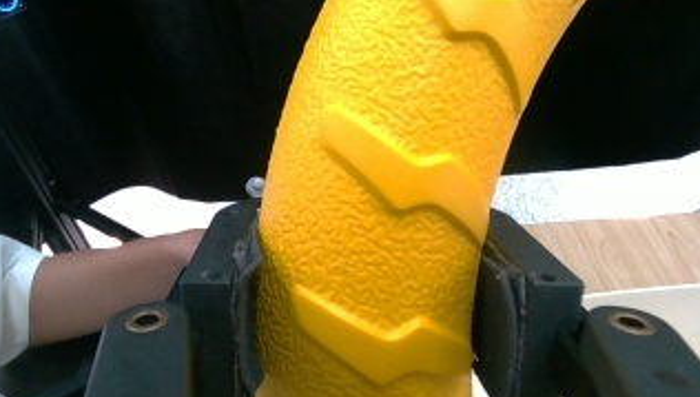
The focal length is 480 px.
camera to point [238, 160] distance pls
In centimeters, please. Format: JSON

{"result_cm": 133.4}

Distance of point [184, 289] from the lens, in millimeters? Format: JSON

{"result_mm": 71}

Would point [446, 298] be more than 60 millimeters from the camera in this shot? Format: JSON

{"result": true}

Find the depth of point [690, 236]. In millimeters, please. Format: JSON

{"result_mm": 470}

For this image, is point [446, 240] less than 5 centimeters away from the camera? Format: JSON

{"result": false}

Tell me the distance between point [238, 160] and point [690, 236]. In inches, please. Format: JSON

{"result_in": 42.5}

